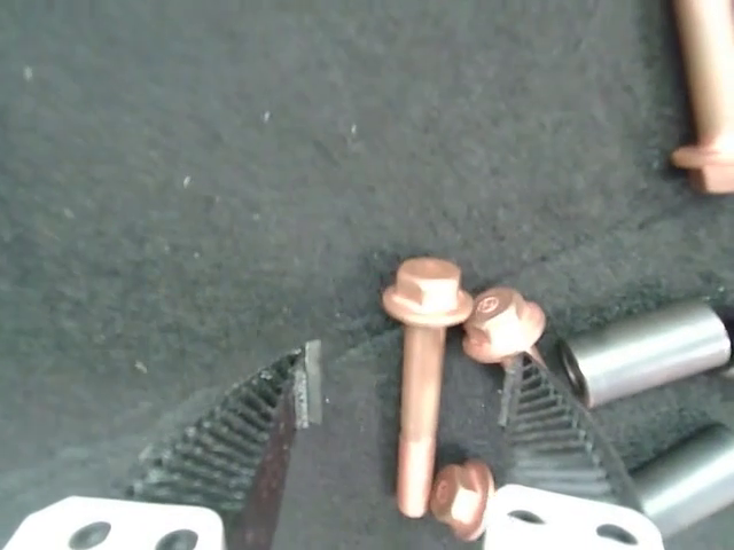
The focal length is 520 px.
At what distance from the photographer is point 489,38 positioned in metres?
0.10

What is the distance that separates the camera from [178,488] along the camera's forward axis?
0.08 metres

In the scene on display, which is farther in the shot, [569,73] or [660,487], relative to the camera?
[660,487]

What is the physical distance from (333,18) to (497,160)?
4.2cm

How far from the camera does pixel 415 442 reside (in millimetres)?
128

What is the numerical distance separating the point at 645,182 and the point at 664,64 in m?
0.02

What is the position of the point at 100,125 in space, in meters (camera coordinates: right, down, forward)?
(-0.051, -0.029, 0.105)

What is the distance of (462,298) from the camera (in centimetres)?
11.2

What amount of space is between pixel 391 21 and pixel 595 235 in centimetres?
6.3

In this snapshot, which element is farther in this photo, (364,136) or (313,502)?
(313,502)

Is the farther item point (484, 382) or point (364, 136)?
point (484, 382)

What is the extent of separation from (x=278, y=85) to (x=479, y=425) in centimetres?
9.8

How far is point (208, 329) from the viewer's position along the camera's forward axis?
127 mm

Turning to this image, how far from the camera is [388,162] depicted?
0.348ft

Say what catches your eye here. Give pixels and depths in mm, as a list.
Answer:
- copper bolt (423, 379): 120 mm

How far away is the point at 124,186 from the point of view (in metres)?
0.11

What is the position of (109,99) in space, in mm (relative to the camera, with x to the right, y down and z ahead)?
(-48, -33, 102)

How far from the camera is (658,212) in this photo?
11.3 centimetres
